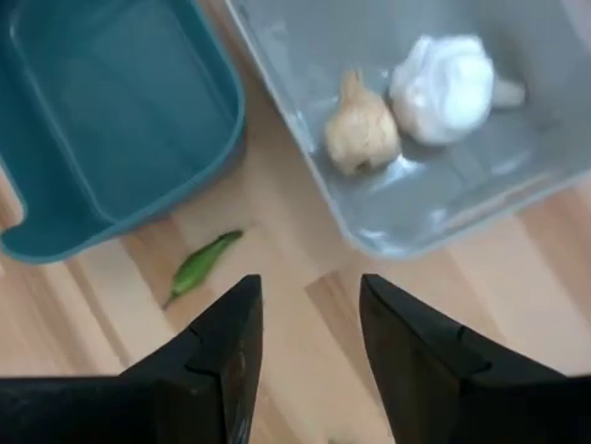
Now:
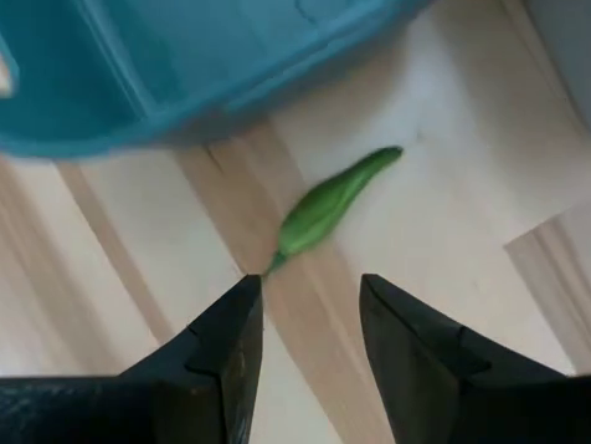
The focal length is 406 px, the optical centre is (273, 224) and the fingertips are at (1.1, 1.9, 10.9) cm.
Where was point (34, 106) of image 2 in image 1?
[37, 232]
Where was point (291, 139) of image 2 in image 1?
[181, 224]
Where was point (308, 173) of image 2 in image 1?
[190, 244]
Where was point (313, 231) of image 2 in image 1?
[188, 280]
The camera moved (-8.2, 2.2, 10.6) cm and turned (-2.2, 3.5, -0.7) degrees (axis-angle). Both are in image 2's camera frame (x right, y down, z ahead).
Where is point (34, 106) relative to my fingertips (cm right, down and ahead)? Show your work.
In image 1: (37, 232)
Lens distortion: small
Corrected for the turn = (37, 232) rotated by (2.2, -3.5, 0.7) degrees = (3, 213)
Disparity in y = 213 - 106 = 107 px
Pixels from centre = 213 - 224 = -11 px
Depth = (focal length * move down - pixels from centre * move ahead) / disparity = (406 * 2.2 - (-11) * 10.6) / 107 = (893.2 - (-116.6)) / 107 = 1009.8 / 107 = 9.4 cm
Right of the camera = (x - centre x) * depth / focal length = (34 - 273) * 9.4 / 406 = -5.5 cm
Down from the camera = (y - centre y) * depth / focal length = (106 - 224) * 9.4 / 406 = -2.7 cm
Offset = (right, down, depth) - fingertips = (-5.5, -2.7, 9.4) - (1.1, 1.9, 10.9) = (-6.6, -4.6, -1.5) cm
Would the fingertips close on that exact spot? no
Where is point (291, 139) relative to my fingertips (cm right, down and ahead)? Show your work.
In image 1: (181, 224)
Lens distortion: small
Corrected for the turn = (181, 224) rotated by (2.2, -3.5, 0.7) degrees = (155, 207)
Disparity in x = 155 - 291 = -136 px
Pixels from centre = 155 - 273 = -118 px
Depth = (focal length * move right - pixels from centre * move ahead) / disparity = (406 * (-8.2) - (-118) * 10.6) / (-136) = (-3329.2 - (-1250.8)) / (-136) = -2078.4 / (-136) = 15.3 cm
Right of the camera = (x - centre x) * depth / focal length = (291 - 273) * 15.3 / 406 = 0.7 cm
Down from the camera = (y - centre y) * depth / focal length = (139 - 224) * 15.3 / 406 = -3.2 cm
Offset = (right, down, depth) - fingertips = (0.7, -3.2, 15.3) - (1.1, 1.9, 10.9) = (-0.4, -5.1, 4.4) cm
Would the fingertips close on that exact spot? no
